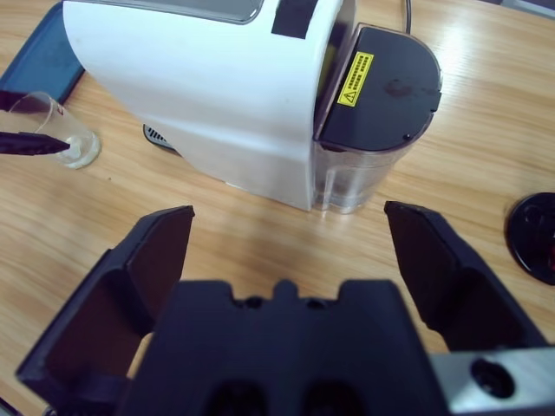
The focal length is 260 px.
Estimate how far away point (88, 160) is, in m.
0.391
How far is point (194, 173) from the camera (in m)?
0.372
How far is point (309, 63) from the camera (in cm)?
13.8
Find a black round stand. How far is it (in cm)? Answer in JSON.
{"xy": [533, 236], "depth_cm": 29.2}
